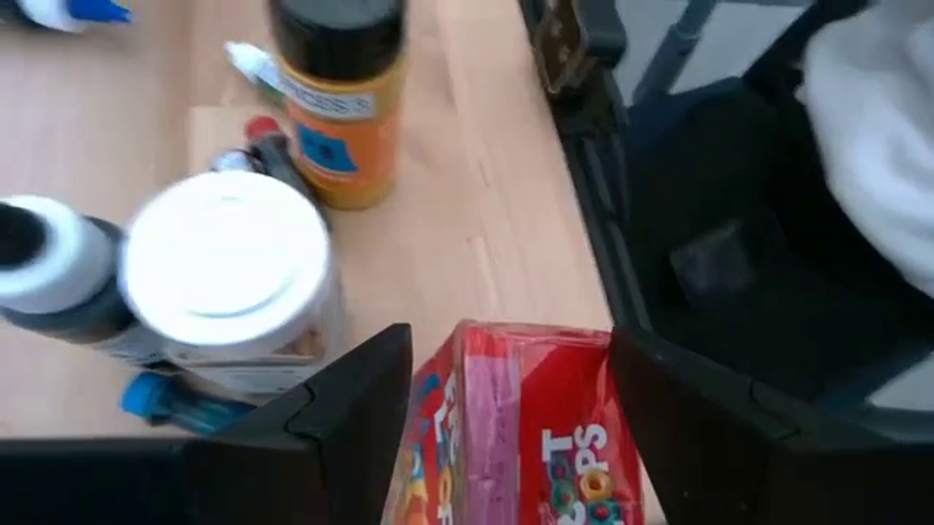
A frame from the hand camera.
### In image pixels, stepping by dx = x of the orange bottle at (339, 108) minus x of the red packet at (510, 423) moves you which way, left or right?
Left

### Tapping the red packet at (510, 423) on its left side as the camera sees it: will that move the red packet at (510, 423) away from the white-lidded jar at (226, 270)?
Yes

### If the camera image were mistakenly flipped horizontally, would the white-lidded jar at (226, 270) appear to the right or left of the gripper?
Right

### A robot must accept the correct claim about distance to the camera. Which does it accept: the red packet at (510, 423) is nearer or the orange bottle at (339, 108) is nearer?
The red packet is nearer

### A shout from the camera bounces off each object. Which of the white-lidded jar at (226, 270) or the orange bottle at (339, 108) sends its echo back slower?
The orange bottle

